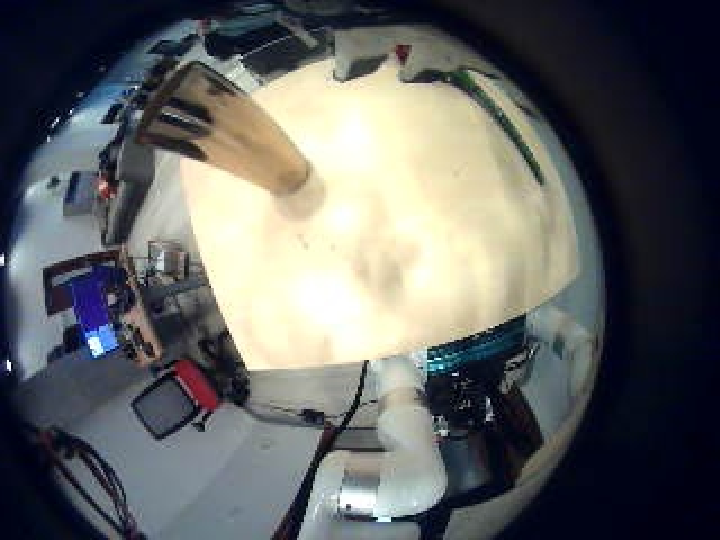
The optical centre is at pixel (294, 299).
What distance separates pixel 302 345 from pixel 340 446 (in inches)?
61.01

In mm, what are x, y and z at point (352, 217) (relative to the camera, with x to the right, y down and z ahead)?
(100, -149, 278)

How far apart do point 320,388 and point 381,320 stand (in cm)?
122.4

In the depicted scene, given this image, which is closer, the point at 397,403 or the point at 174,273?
the point at 397,403

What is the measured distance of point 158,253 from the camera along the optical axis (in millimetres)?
1474

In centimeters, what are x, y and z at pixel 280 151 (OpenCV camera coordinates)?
(-2.4, -21.2, 19.1)

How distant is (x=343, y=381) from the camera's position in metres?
1.212

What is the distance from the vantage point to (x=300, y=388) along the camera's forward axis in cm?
138.1

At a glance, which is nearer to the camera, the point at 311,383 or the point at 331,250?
the point at 331,250

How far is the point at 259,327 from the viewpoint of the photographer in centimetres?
42.3

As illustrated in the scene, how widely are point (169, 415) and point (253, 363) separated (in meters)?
1.341

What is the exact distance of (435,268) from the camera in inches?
9.57

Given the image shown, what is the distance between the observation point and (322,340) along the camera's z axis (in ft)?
1.195

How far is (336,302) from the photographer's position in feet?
1.087

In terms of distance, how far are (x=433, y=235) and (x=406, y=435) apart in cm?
31.9

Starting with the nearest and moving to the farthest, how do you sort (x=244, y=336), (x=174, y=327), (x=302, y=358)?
(x=302, y=358) < (x=244, y=336) < (x=174, y=327)

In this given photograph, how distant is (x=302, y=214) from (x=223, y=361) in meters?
1.661

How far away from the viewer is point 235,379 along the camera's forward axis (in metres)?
1.570

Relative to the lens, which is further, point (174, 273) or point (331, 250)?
point (174, 273)

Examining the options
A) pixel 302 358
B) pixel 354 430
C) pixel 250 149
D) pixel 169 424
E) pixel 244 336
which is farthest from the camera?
pixel 354 430

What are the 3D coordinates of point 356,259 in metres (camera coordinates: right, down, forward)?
(0.110, -0.073, 0.295)

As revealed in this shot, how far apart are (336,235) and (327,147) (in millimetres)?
183

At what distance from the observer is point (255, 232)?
35.8cm
